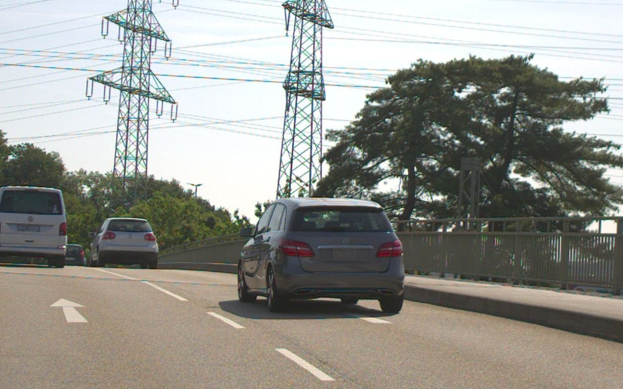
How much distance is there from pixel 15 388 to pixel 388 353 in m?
4.54

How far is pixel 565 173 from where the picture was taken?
6695 cm

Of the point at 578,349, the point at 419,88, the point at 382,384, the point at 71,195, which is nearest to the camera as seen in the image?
the point at 382,384

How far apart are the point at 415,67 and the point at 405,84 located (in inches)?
29.6

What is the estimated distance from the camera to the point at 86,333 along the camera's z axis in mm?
19308

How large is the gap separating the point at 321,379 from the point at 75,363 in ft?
8.49

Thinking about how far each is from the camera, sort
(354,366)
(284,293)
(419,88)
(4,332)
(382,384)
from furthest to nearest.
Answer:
(419,88)
(284,293)
(4,332)
(354,366)
(382,384)

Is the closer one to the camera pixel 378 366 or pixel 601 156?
pixel 378 366

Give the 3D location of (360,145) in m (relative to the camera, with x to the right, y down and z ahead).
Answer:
(1.82, -1.80, 65.80)

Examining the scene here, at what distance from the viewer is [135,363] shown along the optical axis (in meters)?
16.0

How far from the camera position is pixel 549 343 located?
18219 mm

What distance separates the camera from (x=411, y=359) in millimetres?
16412

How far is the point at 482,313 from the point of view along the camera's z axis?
23772 millimetres

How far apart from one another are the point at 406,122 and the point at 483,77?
3.28 m

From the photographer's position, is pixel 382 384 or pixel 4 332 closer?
pixel 382 384

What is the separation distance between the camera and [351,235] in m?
22.2

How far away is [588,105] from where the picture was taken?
64.5m

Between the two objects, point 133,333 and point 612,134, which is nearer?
point 133,333

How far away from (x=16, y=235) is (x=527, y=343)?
81.9 feet

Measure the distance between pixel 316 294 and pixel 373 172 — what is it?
1675 inches

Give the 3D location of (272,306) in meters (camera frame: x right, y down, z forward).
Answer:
(-0.55, 1.58, 24.85)

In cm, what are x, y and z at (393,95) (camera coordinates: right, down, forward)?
(302, -363, 6545)

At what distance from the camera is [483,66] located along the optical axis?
63.7 metres
